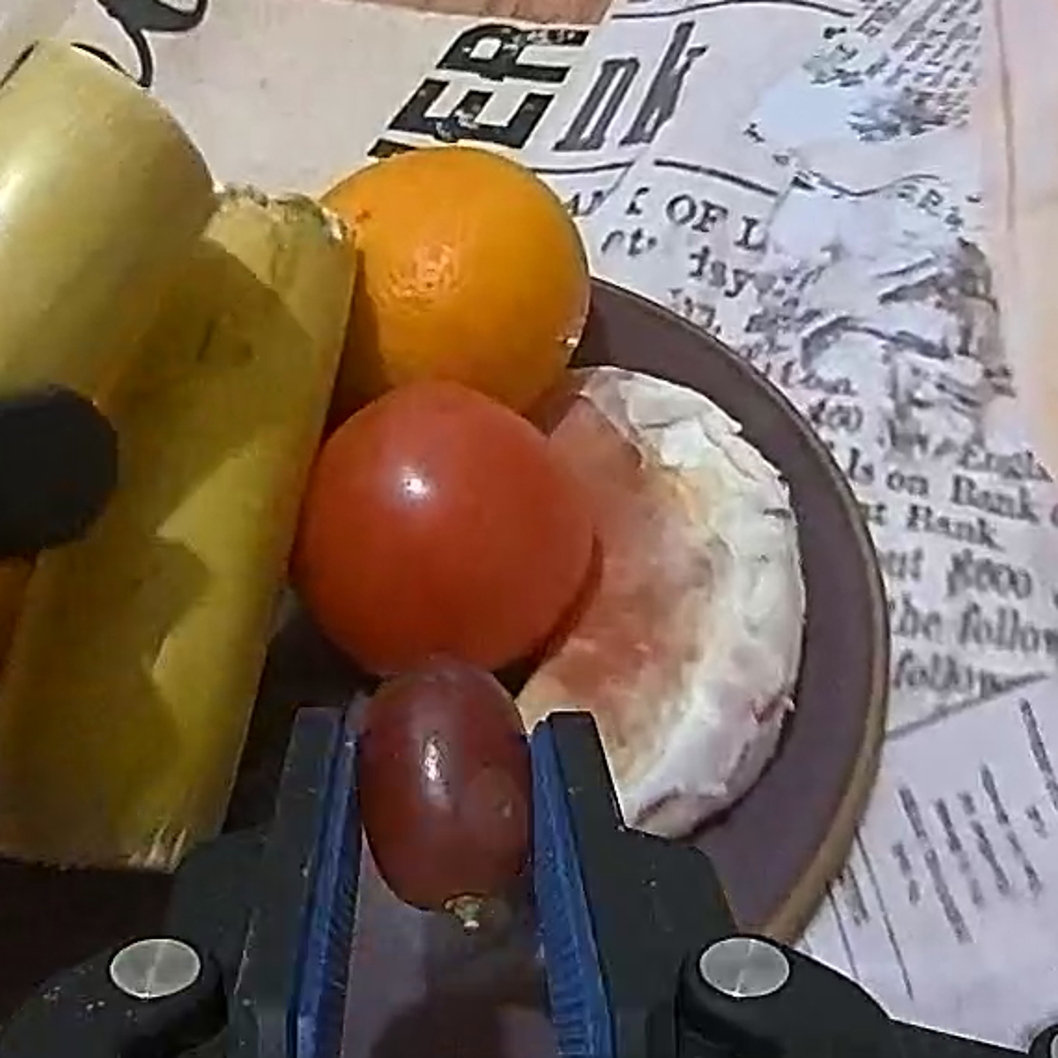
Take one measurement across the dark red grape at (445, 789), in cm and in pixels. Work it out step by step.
True size ~ 2.6 cm
Edges: (441, 665), (450, 911)
Apparent size = sqrt((450 - 441)**2 + (911 - 665)**2) = 246 px
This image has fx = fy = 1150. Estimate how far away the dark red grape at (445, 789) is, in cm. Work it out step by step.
Depth = focal length * true size / apparent size = 1150 * 2.6 / 246 = 12.2 cm
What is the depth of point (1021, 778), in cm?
16.3
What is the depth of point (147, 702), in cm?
15.0
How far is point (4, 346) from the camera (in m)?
0.130
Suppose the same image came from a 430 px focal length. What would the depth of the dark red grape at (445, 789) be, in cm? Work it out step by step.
Depth = focal length * true size / apparent size = 430 * 2.6 / 246 = 4.5 cm
